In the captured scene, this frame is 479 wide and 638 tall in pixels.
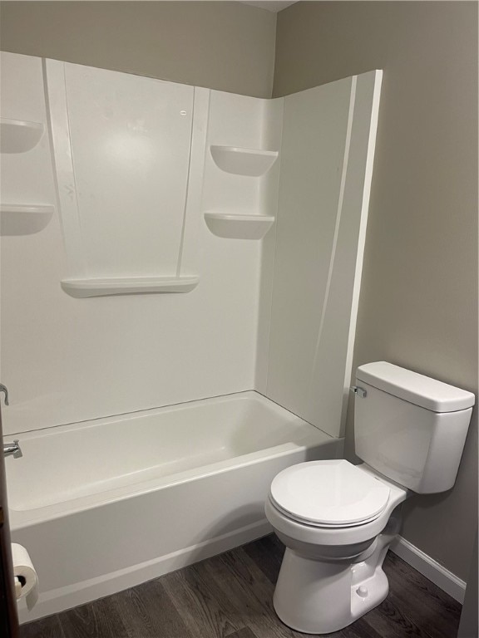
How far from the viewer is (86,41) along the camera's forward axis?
7.18 feet

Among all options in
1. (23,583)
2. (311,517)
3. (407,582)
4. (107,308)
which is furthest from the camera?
(107,308)

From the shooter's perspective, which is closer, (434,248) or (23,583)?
(23,583)

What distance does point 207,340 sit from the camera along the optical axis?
2775mm

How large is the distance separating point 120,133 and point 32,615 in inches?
78.6

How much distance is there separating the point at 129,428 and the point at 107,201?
1122 mm

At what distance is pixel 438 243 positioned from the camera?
1924 millimetres

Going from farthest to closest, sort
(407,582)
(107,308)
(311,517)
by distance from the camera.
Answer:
1. (107,308)
2. (407,582)
3. (311,517)

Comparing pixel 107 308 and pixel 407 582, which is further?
pixel 107 308

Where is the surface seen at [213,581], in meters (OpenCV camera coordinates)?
(-0.11, 1.07, 2.03)

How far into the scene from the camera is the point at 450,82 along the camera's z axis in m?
1.82

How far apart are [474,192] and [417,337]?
0.60 m

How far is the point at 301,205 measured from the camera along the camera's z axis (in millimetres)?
2533

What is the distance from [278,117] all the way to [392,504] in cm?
195

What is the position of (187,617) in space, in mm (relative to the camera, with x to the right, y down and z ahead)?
(-192, 1105, 1847)

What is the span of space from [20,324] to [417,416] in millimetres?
1712

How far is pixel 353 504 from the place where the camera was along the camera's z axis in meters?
1.76

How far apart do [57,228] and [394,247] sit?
1.48 m

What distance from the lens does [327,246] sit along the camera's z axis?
2.39 meters

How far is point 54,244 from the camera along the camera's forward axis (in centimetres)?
224

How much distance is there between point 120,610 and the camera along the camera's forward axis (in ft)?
6.13

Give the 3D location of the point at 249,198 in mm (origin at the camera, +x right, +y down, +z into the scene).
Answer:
(57, -663, 2736)
